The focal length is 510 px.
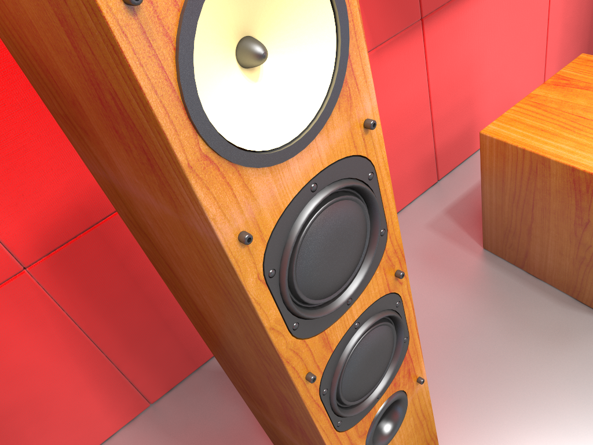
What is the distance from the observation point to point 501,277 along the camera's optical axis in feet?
4.04

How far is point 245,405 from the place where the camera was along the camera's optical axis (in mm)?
1164

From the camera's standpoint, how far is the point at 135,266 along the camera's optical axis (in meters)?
1.03

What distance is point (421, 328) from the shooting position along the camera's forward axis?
1.19 m

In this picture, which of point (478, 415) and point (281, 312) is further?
point (478, 415)

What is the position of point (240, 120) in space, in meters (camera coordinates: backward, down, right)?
(-0.38, -0.08, -0.04)

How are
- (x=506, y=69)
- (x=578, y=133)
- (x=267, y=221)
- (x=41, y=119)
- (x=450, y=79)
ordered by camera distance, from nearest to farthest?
(x=267, y=221) < (x=41, y=119) < (x=578, y=133) < (x=450, y=79) < (x=506, y=69)

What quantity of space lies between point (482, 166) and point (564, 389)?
1.58 ft

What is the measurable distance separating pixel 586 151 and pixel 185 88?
2.86 ft

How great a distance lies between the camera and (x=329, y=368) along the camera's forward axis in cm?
58

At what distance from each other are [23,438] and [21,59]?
0.90m

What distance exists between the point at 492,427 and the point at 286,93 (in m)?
0.86

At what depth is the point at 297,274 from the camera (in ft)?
1.56

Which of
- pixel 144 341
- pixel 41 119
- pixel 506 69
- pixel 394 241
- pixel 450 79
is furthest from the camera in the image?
pixel 506 69

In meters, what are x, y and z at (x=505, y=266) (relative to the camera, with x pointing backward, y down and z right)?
(-1.25, 0.11, 0.51)

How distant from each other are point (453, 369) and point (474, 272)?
0.27 m

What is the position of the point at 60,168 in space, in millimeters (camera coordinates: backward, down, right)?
(-863, -90, -397)

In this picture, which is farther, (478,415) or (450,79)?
(450,79)

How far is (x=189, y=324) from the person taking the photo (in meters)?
1.19

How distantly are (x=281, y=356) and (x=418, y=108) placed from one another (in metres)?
0.99

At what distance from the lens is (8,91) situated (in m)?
0.77

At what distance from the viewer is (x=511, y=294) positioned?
1.19 m
